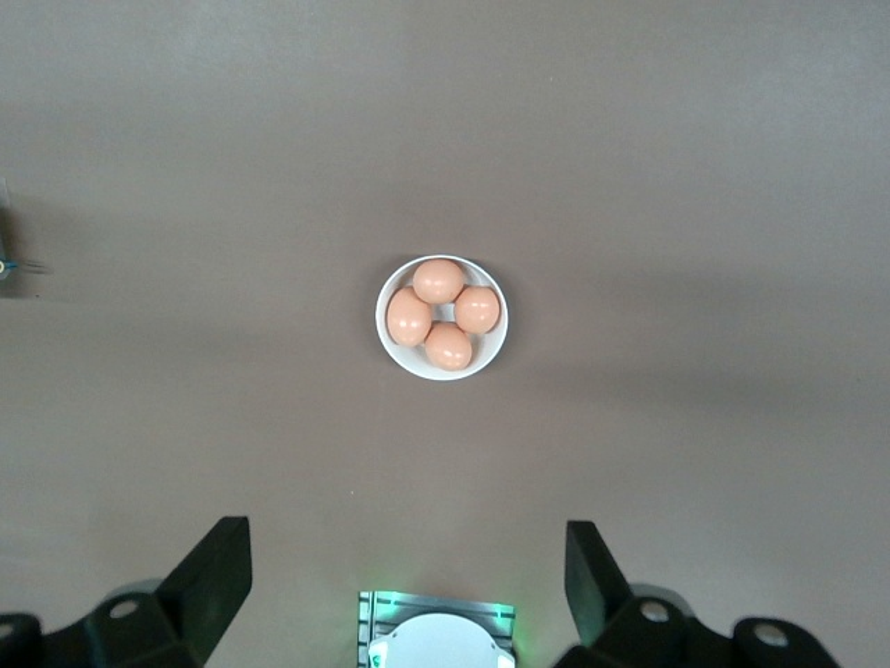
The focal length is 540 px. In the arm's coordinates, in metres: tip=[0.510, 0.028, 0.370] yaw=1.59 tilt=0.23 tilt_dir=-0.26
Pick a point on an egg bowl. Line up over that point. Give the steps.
Egg bowl: pixel (412, 361)
Going straight down, the gripper lands at: (455, 279)
Gap right in the picture ≈ -0.043 m
Gap up in the picture ≈ -0.080 m
Picture right, in the arm's axes = (cos(yaw), sin(yaw)) = (cos(1.59), sin(1.59)) = (-0.019, 1.000)
Picture up, in the arm's axes = (-sin(yaw), cos(yaw)) = (-1.000, -0.019)
Move = gap right × picture right + gap up × picture up = -0.043 × (-0.019, 1.000) + (-0.080) × (-1.000, -0.019) = (0.081, -0.041) m
Goal = tip + move = (0.510, 0.028) + (0.081, -0.041) = (0.591, -0.013) m
Distance to move = √(0.081² + (-0.041)²) = 0.091 m
Lined up to begin with (within 0.02 m)? 0.091 ≥ 0.02, so no
